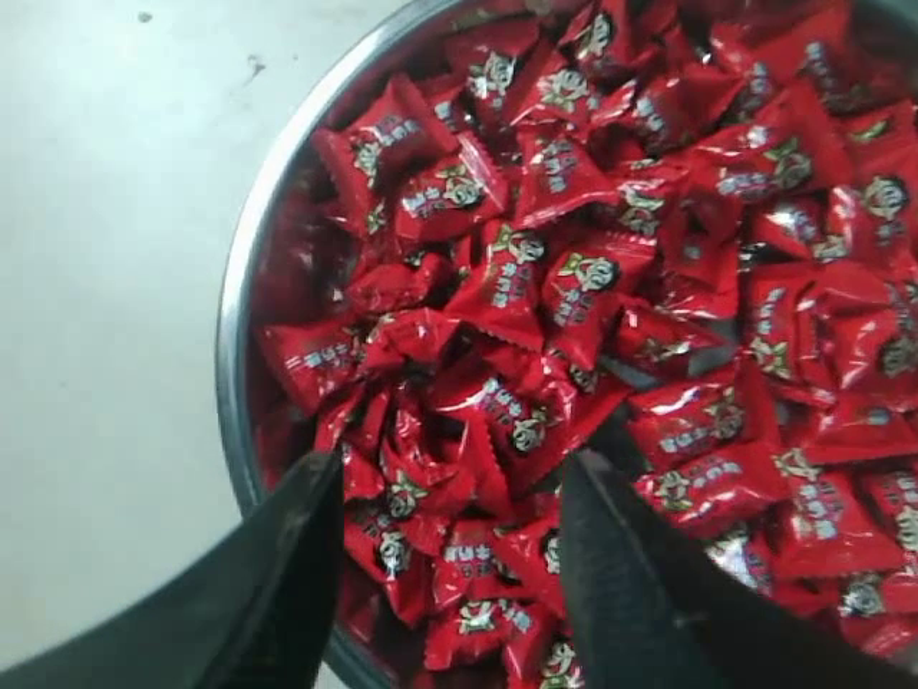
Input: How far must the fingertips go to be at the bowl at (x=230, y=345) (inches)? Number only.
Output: 4.2
